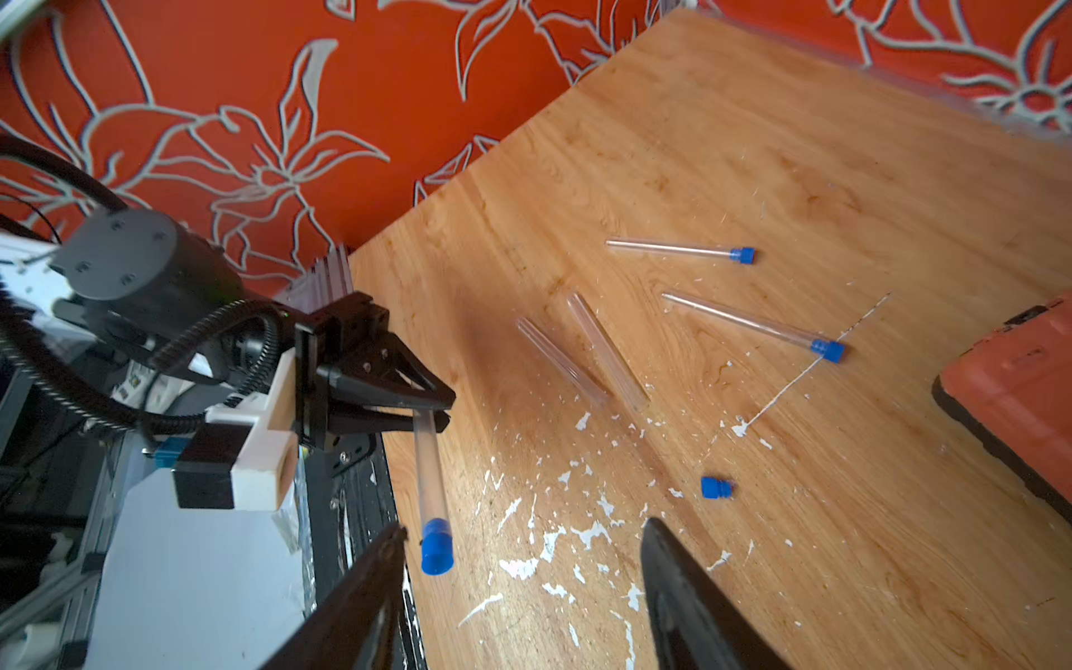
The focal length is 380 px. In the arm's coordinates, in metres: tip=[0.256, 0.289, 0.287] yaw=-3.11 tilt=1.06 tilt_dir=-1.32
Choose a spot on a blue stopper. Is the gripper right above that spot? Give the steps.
Blue stopper: at (832, 350)
Going straight down, the gripper lands at: (646, 566)
Gap right in the picture ≈ 0.178 m
Gap up in the picture ≈ 0.146 m
Picture right, in the arm's axes = (cos(yaw), sin(yaw)) = (cos(-3.11), sin(-3.11)) = (-1.000, -0.032)
Picture up, in the arm's axes = (-sin(yaw), cos(yaw)) = (0.032, -1.000)
Move = gap right × picture right + gap up × picture up = 0.178 × (-1.000, -0.032) + 0.146 × (0.032, -1.000) = (-0.173, -0.152) m
Goal = tip + move = (0.256, 0.289) + (-0.173, -0.152) = (0.083, 0.137) m
Length of the move = √((-0.173)² + (-0.152)²) = 0.230 m
Lined up (within 0.02 m)? 0.230 ≥ 0.02, so no
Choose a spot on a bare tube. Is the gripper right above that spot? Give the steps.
Bare tube: at (623, 382)
Going straight down, the gripper lands at: (646, 566)
Gap right in the picture ≈ 0.001 m
Gap up in the picture ≈ 0.153 m
Picture right, in the arm's axes = (cos(yaw), sin(yaw)) = (cos(-3.11), sin(-3.11)) = (-1.000, -0.032)
Picture up, in the arm's axes = (-sin(yaw), cos(yaw)) = (0.032, -1.000)
Move = gap right × picture right + gap up × picture up = 0.001 × (-1.000, -0.032) + 0.153 × (0.032, -1.000) = (0.004, -0.153) m
Goal = tip + move = (0.256, 0.289) + (0.004, -0.153) = (0.260, 0.136) m
Length of the move = √(0.004² + (-0.153)²) = 0.153 m
Lined up (within 0.02 m)? 0.153 ≥ 0.02, so no
